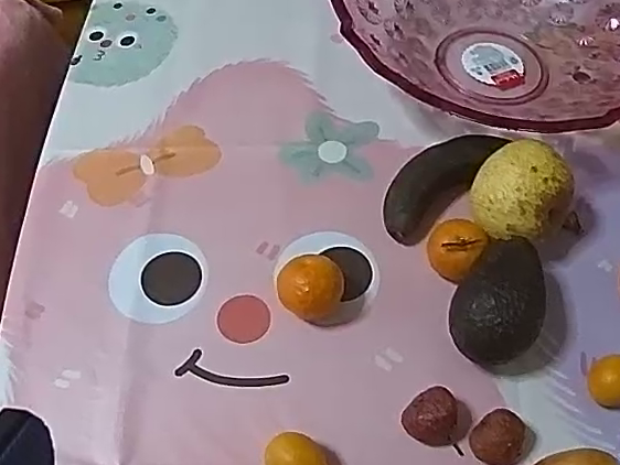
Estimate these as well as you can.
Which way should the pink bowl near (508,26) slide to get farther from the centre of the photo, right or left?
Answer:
right
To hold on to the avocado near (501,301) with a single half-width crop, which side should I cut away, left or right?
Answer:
left
